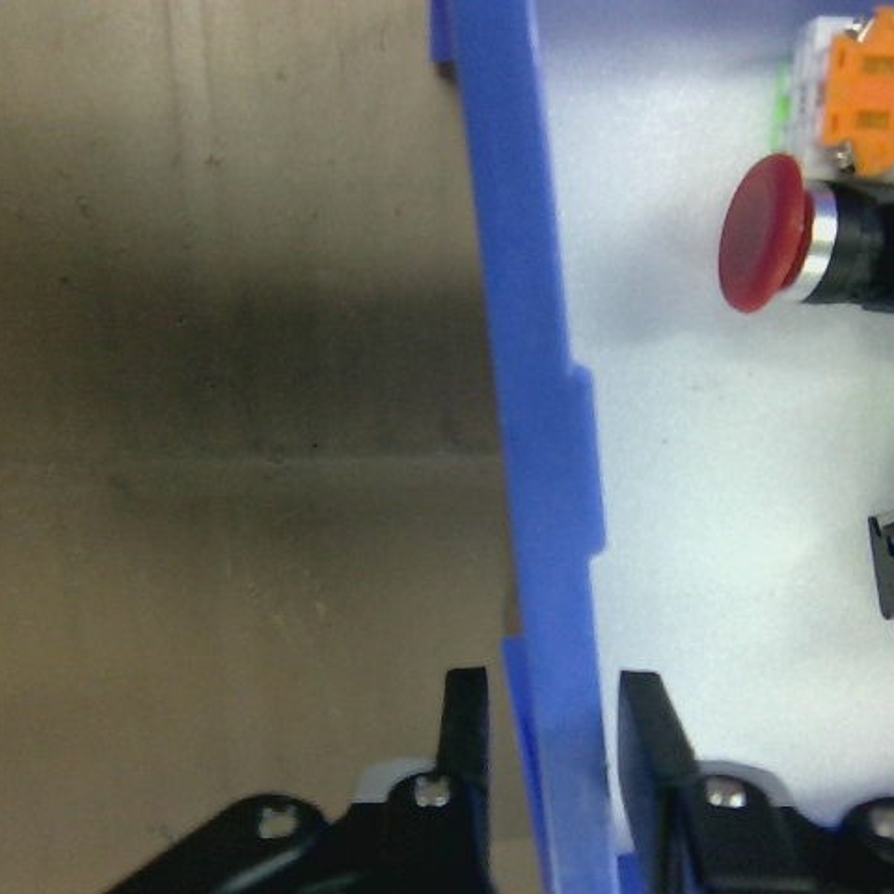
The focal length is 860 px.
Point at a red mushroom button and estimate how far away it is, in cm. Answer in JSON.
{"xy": [762, 233], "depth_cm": 20.4}
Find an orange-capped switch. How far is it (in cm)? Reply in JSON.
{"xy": [874, 94], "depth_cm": 19.4}
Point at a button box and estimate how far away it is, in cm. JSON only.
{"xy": [528, 468], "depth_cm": 14.3}
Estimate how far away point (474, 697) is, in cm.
14.1
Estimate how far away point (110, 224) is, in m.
0.25
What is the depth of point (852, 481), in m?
0.25
